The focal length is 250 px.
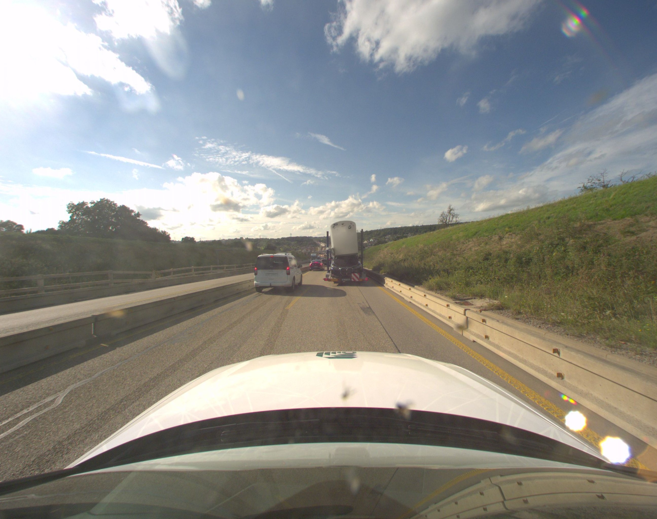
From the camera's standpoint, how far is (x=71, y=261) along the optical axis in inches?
1705

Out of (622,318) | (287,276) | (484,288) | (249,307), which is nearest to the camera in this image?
(622,318)

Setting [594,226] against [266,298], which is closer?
[266,298]

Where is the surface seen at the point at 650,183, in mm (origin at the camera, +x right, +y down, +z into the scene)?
(18083, -4168, 14005)

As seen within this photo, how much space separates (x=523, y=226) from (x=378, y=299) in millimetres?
17354

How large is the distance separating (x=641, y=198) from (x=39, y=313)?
26.6 m

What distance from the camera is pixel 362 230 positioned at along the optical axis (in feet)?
56.7

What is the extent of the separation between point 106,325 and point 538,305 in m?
9.76

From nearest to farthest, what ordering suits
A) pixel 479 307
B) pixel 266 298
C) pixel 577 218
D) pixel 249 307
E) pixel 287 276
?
pixel 479 307 → pixel 249 307 → pixel 266 298 → pixel 287 276 → pixel 577 218

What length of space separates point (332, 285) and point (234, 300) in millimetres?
6275

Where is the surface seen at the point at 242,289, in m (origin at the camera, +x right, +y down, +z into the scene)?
(-4.32, 1.49, 11.72)

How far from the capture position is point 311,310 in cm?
734

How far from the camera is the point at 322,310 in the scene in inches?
291

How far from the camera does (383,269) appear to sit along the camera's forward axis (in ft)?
78.0

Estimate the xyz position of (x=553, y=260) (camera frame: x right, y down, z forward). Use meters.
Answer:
(8.36, 0.09, 9.30)

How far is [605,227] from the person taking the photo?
40.6 feet

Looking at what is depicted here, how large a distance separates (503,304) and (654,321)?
332 cm

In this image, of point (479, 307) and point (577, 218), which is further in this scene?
point (577, 218)

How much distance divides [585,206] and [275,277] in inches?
808

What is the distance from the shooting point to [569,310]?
5328mm

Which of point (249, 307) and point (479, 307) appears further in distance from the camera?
point (249, 307)

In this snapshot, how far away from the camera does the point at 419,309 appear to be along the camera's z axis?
7.19 meters

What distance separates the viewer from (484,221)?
29.0m
